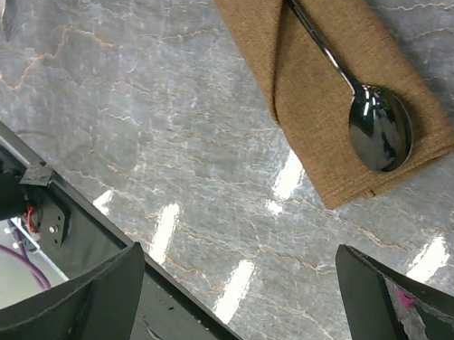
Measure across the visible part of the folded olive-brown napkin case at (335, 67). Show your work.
True span ~ 8.3 cm
Opposite edges: (270, 105), (389, 36)
Span in the image = sqrt((389 - 270)**2 + (105 - 36)**2) = 138 px
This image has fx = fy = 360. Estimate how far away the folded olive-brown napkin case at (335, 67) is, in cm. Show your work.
Distance from the camera = focal length * true span / span in the image = 360 * 8.3 / 138 = 21.7 cm
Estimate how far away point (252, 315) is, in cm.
32.9
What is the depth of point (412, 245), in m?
0.236
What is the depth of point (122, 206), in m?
0.394
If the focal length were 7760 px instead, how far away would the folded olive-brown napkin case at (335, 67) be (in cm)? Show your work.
Distance from the camera = focal length * true span / span in the image = 7760 * 8.3 / 138 = 466.7 cm
